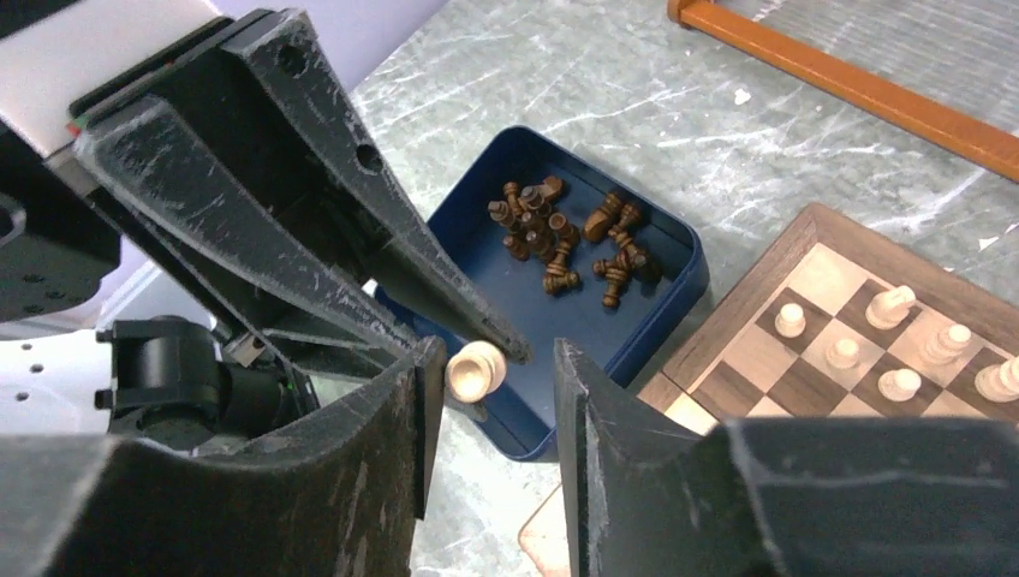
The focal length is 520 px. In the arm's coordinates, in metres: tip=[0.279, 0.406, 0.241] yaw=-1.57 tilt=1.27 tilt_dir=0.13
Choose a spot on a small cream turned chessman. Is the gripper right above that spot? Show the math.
Small cream turned chessman: pixel (476, 369)
Going straight down, the gripper lands at: (498, 351)
Offset right in the picture: about -0.005 m
Offset up in the picture: about -0.005 m
Picture right, in the arm's axes = (cos(yaw), sin(yaw)) = (cos(-1.57), sin(-1.57)) = (0.001, -1.000)
Picture up, in the arm's axes = (-sin(yaw), cos(yaw)) = (1.000, 0.001)
Move = offset right * picture right + offset up * picture up = -0.005 * (0.001, -1.000) + (-0.005) * (1.000, 0.001) = (-0.005, 0.005) m
Target = tip + move = (0.279, 0.406) + (-0.005, 0.005) = (0.274, 0.411) m
Distance to move = sqrt((-0.005)^2 + 0.005^2) = 0.007 m
Lined up (within 0.02 m)? 0.007 < 0.02, so yes
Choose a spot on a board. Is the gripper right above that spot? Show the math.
Board: pixel (740, 372)
Going straight down, the gripper lands at: (498, 351)
Offset right in the picture: about 0.062 m
Offset up in the picture: about 0.029 m (measured in the arm's xy plane; from this camera angle, the point appears below the landing spot)
Picture right, in the arm's axes = (cos(yaw), sin(yaw)) = (cos(-1.57), sin(-1.57)) = (0.001, -1.000)
Picture up, in the arm's axes = (-sin(yaw), cos(yaw)) = (1.000, 0.001)
Move = offset right * picture right + offset up * picture up = 0.062 * (0.001, -1.000) + 0.029 * (1.000, 0.001) = (0.029, -0.062) m
Target = tip + move = (0.279, 0.406) + (0.029, -0.062) = (0.308, 0.344) m
Distance to move = sqrt(0.029^2 + (-0.062)^2) = 0.068 m
Lined up (within 0.02 m)? 0.068 >= 0.02, so no
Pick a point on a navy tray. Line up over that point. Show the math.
Navy tray: pixel (514, 156)
Going straight down, the gripper lands at: (498, 351)
Offset right in the picture: about -0.080 m (measured in the arm's xy plane; from this camera angle, the point appears right of the landing spot)
Offset up in the picture: about 0.211 m
Picture right, in the arm's axes = (cos(yaw), sin(yaw)) = (cos(-1.57), sin(-1.57)) = (0.001, -1.000)
Picture up, in the arm's axes = (-sin(yaw), cos(yaw)) = (1.000, 0.001)
Move = offset right * picture right + offset up * picture up = -0.080 * (0.001, -1.000) + 0.211 * (1.000, 0.001) = (0.211, 0.080) m
Target = tip + move = (0.279, 0.406) + (0.211, 0.080) = (0.490, 0.486) m
Distance to move = sqrt(0.211^2 + 0.080^2) = 0.226 m
Lined up to begin with (within 0.02 m)? 0.226 >= 0.02, so no
